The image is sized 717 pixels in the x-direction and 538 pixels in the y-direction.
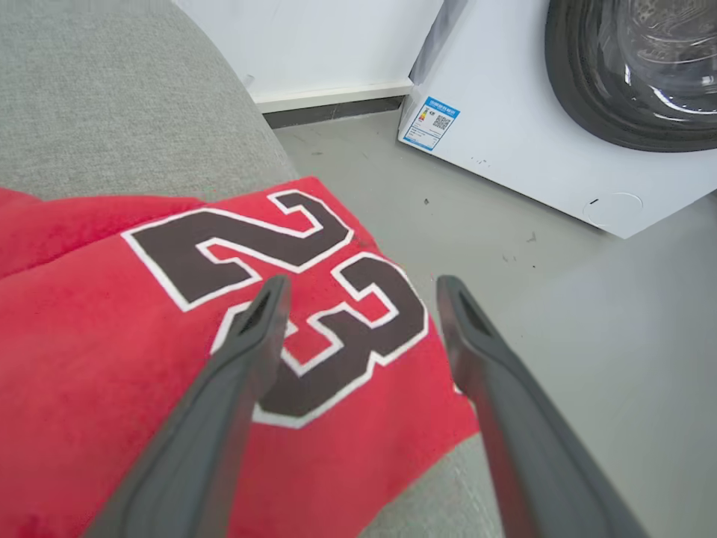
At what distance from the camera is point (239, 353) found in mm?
79

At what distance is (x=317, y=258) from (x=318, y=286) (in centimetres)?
1.4

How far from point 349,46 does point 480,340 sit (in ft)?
2.181

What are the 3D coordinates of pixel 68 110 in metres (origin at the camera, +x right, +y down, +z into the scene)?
(-0.147, -0.081, 0.179)

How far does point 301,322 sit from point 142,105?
0.540 feet

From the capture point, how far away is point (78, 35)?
0.695 ft

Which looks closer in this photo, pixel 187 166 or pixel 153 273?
pixel 153 273

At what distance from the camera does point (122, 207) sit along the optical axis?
0.141 m

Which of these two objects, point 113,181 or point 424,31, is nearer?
point 113,181

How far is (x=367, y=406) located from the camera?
0.121m

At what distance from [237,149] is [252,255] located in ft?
0.333

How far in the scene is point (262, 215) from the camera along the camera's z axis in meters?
0.155

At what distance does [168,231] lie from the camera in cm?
13.3

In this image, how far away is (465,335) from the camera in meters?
0.082

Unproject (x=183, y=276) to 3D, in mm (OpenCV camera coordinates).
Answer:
(-59, 2, 123)

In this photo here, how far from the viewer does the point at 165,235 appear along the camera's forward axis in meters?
0.131

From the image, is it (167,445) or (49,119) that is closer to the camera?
(167,445)
